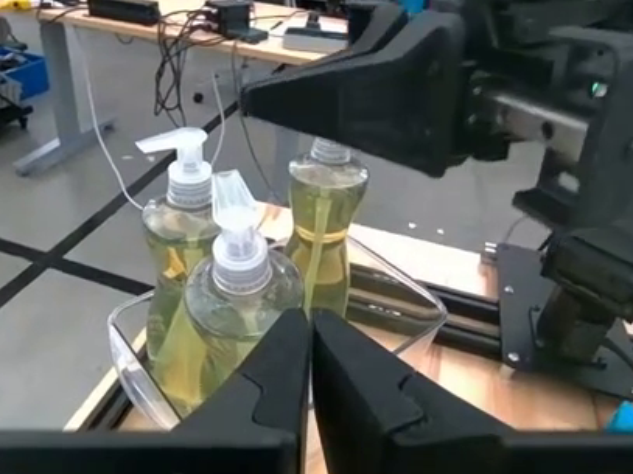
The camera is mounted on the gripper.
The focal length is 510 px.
From where the picture was taken, the surface at x=248, y=319 is about 24.1 centimetres away.
From where the picture was taken, the surface at x=137, y=81 is about 341.1 centimetres away.
From where the picture was taken, the surface at x=608, y=53 is about 13.9 centimetres away.
From where the picture was taken, the surface at x=75, y=204 is about 213.7 centimetres away.
